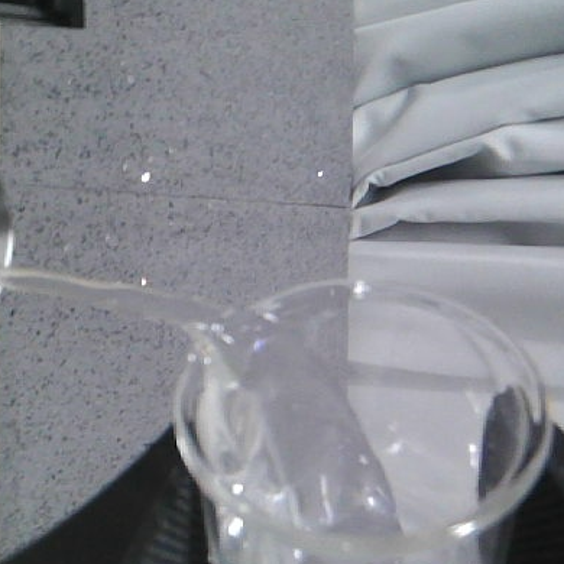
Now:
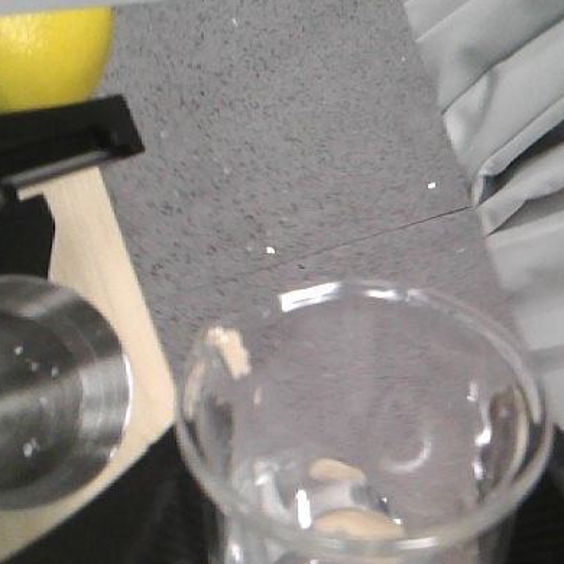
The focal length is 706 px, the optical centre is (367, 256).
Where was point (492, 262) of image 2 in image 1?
[348, 266]
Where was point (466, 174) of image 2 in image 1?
[354, 175]
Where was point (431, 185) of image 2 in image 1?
[320, 173]
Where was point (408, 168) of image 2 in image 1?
[305, 148]
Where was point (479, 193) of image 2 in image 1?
[360, 197]
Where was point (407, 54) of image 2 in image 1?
[341, 39]
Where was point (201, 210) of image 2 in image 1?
[90, 109]
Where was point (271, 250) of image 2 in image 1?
[146, 177]
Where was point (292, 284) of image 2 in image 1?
[156, 219]
